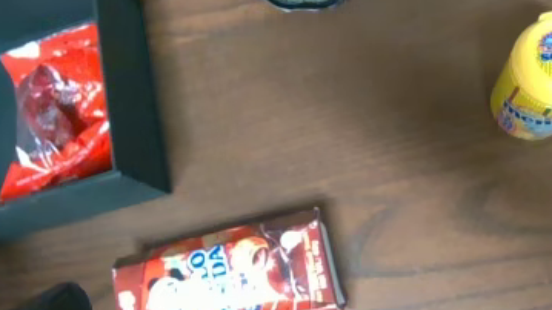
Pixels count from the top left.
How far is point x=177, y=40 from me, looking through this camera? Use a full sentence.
In this image, the depth of point x=177, y=40 is roughly 17.1 in.
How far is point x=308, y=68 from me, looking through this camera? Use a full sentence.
In this image, the depth of point x=308, y=68 is roughly 15.8 in.
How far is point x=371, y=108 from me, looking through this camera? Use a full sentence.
In this image, the depth of point x=371, y=108 is roughly 15.0 in.
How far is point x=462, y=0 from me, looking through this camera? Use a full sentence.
In this image, the depth of point x=462, y=0 is roughly 15.3 in.
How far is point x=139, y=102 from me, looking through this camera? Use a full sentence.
In this image, the depth of point x=139, y=102 is roughly 15.2 in.
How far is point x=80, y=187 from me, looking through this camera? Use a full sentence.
In this image, the depth of point x=80, y=187 is roughly 12.9 in.
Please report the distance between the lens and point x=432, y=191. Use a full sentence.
Point x=432, y=191 is at a depth of 14.0 in.
